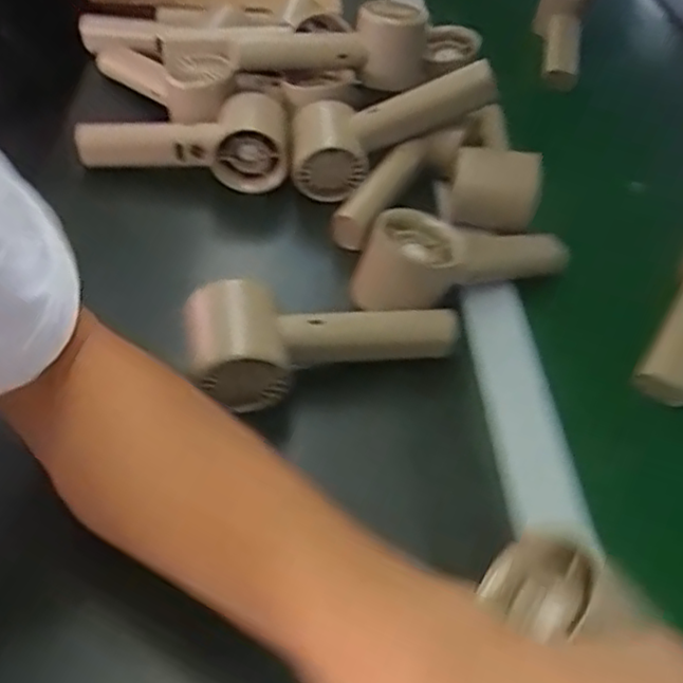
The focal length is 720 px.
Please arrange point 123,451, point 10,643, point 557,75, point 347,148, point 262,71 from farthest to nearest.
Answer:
point 557,75 → point 262,71 → point 347,148 → point 10,643 → point 123,451

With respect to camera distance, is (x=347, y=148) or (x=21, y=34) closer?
(x=347, y=148)

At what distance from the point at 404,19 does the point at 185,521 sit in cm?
43.9

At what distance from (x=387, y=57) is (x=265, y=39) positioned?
0.10 metres

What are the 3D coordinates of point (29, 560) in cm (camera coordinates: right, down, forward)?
(-17.5, 12.3, 40.7)

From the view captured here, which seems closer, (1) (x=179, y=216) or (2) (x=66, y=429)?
(2) (x=66, y=429)

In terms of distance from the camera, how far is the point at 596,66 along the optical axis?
1.03m

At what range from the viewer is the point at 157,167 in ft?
1.83

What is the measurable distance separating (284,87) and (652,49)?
60.9cm

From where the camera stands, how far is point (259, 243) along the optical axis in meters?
0.56

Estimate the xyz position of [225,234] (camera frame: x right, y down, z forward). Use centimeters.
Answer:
(-9.1, -8.4, 55.9)

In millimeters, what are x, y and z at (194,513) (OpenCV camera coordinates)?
(-53, 61, 260)

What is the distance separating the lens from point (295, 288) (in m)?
0.56

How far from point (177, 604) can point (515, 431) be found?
22.4cm

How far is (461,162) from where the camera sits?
0.54 metres

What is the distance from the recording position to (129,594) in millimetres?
412

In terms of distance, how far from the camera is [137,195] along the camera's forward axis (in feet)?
1.84

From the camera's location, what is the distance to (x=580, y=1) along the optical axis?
74.3 centimetres

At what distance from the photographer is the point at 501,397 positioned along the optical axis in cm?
46.1

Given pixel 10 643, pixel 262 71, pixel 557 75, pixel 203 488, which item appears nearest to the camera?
pixel 203 488

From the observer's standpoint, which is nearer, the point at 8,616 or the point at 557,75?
the point at 8,616

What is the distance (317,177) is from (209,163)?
0.280 feet

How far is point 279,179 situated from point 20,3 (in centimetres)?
39.5
